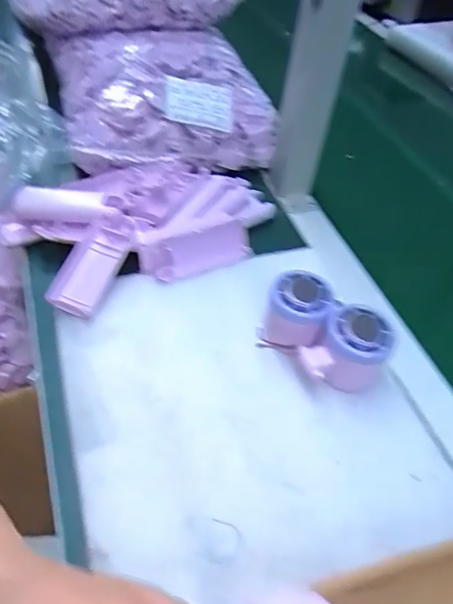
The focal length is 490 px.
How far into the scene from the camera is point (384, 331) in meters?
0.390

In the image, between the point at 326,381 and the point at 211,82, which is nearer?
the point at 326,381

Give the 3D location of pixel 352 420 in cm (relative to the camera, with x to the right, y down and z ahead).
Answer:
(10.2, 9.6, 39.4)

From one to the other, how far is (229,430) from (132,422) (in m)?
0.076

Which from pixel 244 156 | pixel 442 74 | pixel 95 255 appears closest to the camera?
pixel 95 255

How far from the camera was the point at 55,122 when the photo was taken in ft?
1.819

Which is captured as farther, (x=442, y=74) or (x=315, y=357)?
(x=442, y=74)

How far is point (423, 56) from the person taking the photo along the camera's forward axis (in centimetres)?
79.7

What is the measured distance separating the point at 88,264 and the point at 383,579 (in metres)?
0.352

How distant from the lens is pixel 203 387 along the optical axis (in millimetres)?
402

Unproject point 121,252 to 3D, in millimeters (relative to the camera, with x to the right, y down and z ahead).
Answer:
(-100, -48, 465)

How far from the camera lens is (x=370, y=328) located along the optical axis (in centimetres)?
38.8

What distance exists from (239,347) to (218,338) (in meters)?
0.022

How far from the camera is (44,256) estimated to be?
48.4 cm

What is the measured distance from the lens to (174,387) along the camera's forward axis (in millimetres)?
402

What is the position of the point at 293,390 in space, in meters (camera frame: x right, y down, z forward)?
(0.056, 0.073, 0.402)

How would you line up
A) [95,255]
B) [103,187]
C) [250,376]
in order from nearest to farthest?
[250,376], [95,255], [103,187]

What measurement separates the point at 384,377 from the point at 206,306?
17.1 centimetres

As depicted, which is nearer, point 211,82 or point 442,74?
point 211,82

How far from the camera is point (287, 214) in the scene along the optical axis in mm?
572

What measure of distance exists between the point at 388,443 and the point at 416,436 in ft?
0.086

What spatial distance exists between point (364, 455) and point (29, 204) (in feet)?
1.323

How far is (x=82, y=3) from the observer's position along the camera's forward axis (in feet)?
2.007
